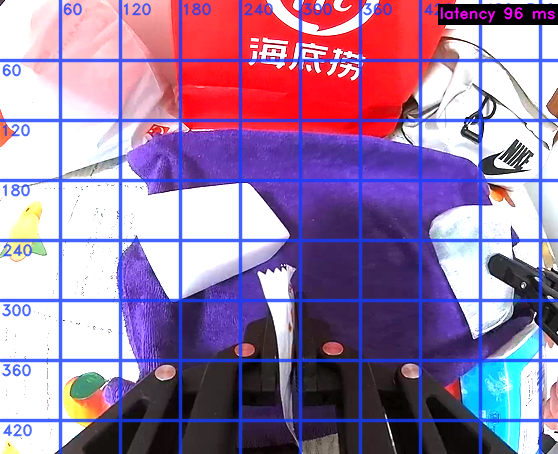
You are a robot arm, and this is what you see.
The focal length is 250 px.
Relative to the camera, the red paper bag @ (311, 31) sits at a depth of 6 inches.
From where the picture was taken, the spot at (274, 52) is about 7 inches away.
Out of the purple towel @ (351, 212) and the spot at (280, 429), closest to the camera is the spot at (280, 429).
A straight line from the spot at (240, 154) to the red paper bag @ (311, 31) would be 5 inches long.
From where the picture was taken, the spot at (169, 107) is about 9 inches away.
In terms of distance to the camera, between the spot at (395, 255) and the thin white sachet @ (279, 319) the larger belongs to the spot at (395, 255).
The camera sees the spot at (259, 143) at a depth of 8 inches.
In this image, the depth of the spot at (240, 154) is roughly 8 inches.
